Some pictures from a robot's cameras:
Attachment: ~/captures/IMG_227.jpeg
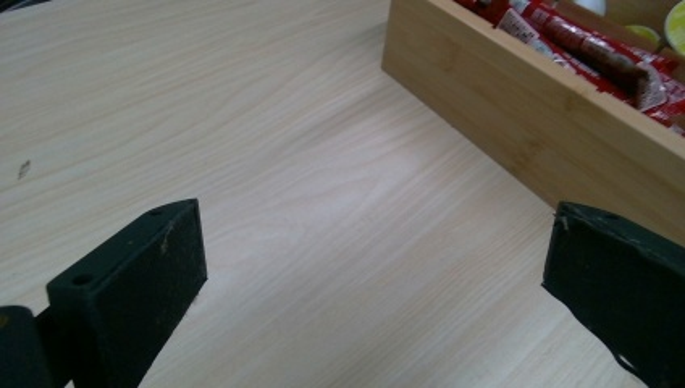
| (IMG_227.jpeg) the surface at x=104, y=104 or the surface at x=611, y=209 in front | The surface at x=611, y=209 |
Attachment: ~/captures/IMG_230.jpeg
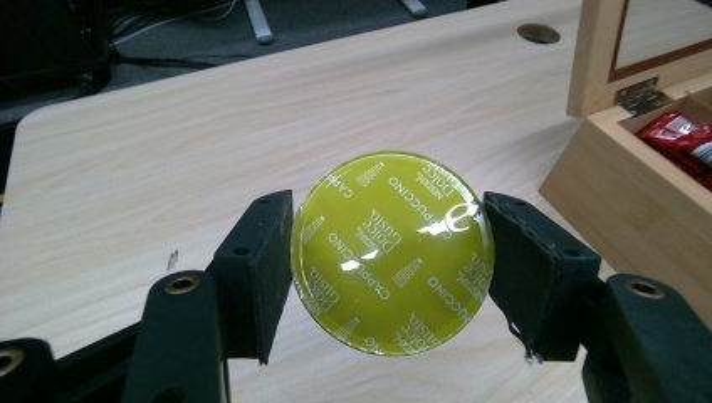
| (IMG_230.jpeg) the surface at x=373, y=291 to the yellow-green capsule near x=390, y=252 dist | 0.9 cm |
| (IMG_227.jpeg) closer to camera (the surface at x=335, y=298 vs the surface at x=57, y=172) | The surface at x=335, y=298 |
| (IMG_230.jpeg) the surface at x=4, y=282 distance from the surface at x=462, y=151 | 34.3 cm |
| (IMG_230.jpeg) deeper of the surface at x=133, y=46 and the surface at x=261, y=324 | The surface at x=133, y=46 |
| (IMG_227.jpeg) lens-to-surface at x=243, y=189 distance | 23.1 cm |
